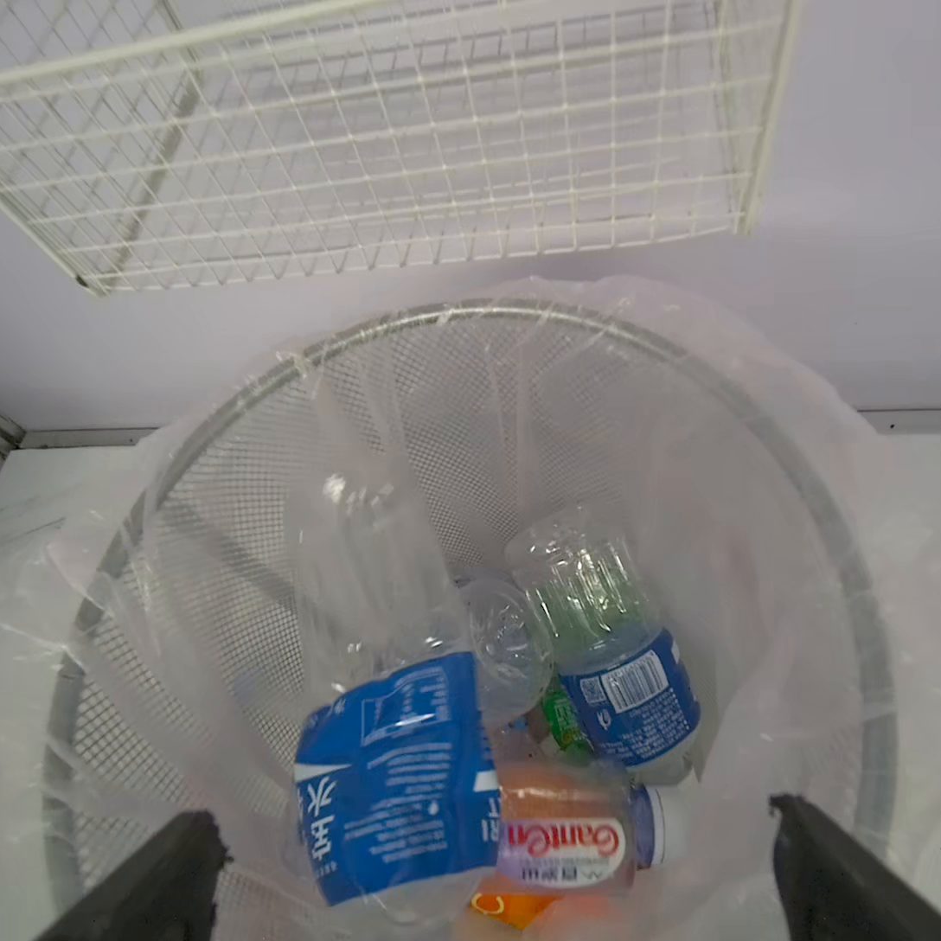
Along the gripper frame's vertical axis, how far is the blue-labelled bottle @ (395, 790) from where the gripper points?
Down 3.9 in.
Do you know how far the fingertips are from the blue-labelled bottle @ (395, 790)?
5.3 in.
